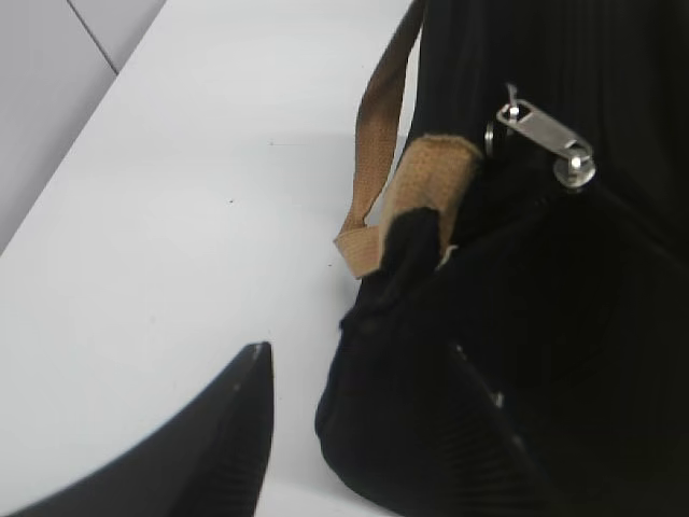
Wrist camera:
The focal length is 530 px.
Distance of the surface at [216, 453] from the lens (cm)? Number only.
7.6
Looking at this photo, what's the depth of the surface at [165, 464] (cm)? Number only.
7.2
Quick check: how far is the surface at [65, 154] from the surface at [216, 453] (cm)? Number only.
47.6
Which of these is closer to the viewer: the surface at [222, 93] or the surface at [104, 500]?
surface at [104, 500]
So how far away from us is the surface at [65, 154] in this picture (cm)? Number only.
47.7
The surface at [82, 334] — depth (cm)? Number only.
35.9
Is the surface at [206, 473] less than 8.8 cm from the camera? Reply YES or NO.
YES
